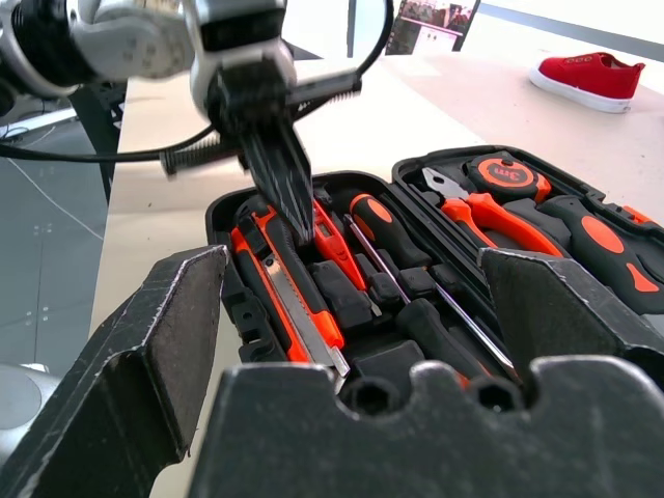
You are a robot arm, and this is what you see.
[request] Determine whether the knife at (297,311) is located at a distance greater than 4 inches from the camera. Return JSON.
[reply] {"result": true}
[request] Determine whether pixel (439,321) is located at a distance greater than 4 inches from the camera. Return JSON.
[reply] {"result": true}
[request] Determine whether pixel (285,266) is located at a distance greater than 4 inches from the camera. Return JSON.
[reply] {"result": true}
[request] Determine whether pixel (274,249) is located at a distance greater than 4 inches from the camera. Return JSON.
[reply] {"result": true}
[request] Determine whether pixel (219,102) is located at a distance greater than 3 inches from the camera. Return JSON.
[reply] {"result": true}
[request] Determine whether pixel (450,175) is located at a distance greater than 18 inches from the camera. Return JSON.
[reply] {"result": false}
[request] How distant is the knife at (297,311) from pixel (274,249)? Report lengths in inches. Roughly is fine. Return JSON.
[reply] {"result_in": 2}
